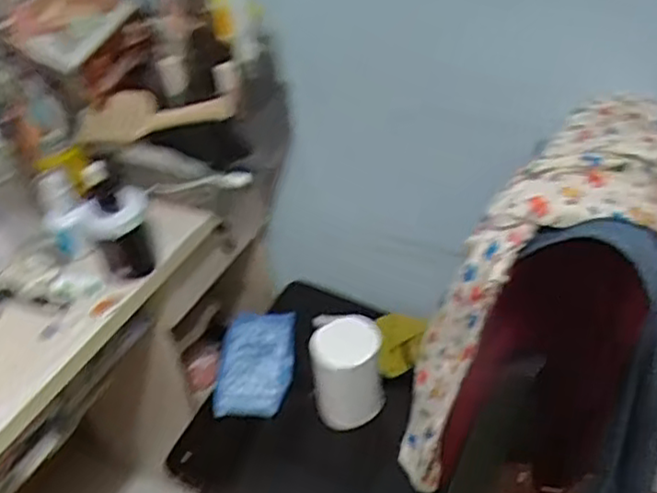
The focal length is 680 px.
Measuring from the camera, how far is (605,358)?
674 mm

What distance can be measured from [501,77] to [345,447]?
61.3 centimetres

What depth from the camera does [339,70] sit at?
0.889 m

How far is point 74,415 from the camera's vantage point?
85.1 cm

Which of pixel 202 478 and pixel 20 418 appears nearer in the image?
pixel 20 418

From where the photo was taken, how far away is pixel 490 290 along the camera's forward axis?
0.620 m

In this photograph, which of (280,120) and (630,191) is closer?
(630,191)

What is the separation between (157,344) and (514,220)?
2.152 ft

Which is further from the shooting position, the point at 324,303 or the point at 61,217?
the point at 324,303

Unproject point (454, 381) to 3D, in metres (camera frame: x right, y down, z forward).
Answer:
(0.126, 0.136, 0.685)

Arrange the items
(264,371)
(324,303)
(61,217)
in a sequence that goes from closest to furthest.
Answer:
1. (61,217)
2. (264,371)
3. (324,303)

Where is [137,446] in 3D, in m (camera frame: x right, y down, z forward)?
(-0.463, 0.485, 1.650)

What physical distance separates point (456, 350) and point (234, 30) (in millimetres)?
537

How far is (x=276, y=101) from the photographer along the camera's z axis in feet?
3.684

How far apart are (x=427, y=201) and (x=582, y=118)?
0.502 metres

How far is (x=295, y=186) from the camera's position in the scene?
1.329 metres

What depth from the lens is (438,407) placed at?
723mm

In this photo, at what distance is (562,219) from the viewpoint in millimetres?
604

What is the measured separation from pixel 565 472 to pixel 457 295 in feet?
0.991

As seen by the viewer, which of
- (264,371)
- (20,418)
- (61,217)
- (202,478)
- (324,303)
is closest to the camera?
(20,418)

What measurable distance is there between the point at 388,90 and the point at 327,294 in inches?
21.98

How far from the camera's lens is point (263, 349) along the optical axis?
1156 mm

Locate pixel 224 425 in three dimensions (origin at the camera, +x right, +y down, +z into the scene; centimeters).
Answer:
(-16.0, 27.7, 105.2)
